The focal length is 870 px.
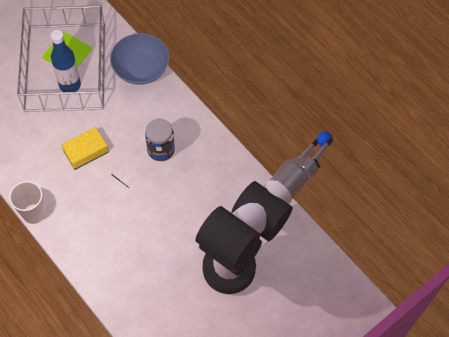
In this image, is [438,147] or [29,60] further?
[438,147]

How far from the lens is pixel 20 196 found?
7.067 ft

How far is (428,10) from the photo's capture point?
3.570 metres

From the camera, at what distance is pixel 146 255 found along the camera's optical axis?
7.079ft

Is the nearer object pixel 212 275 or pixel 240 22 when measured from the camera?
pixel 212 275

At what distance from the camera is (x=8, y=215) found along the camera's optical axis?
3138 mm

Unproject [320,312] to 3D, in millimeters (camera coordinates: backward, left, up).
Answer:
(-2100, -232, -347)

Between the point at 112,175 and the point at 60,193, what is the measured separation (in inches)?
5.47

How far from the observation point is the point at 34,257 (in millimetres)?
3069

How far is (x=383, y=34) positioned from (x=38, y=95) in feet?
5.651

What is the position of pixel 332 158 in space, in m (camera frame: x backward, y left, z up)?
(-3.262, -0.405, 0.038)

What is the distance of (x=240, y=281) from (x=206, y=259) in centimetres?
10.1

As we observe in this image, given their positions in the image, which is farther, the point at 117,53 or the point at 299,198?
the point at 299,198

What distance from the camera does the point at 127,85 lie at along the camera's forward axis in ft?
7.789

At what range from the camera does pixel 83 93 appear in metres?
2.260

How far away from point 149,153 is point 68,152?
0.206 meters

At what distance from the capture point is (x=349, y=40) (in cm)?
349.9
